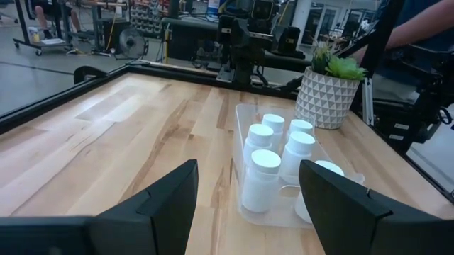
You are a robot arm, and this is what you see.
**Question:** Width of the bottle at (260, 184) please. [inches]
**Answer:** 1.5 in

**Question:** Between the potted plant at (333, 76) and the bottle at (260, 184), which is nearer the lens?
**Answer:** the bottle

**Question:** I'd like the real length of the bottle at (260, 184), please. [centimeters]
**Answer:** 7.6 cm

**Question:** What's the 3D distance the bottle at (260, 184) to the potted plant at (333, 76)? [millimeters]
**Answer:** 467 mm

